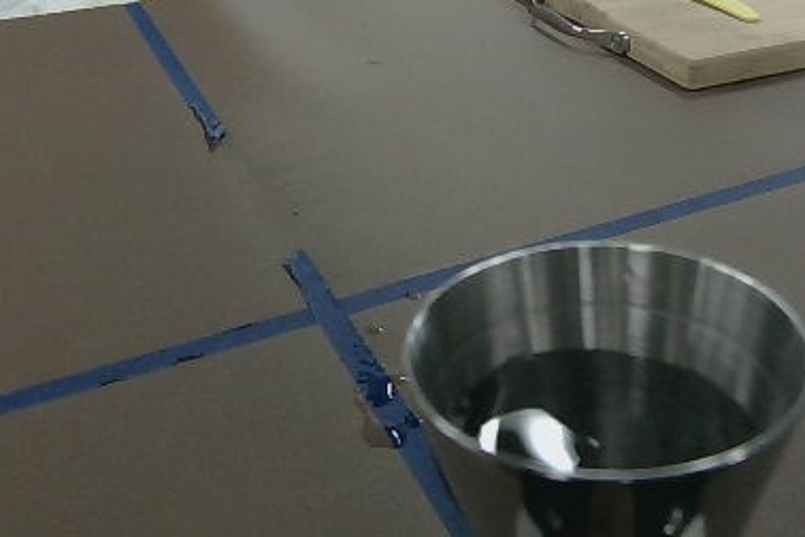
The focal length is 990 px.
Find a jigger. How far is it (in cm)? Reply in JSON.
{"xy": [612, 393], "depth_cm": 19.8}
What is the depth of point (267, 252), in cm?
37.7
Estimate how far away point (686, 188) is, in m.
0.42
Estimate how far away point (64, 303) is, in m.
0.34
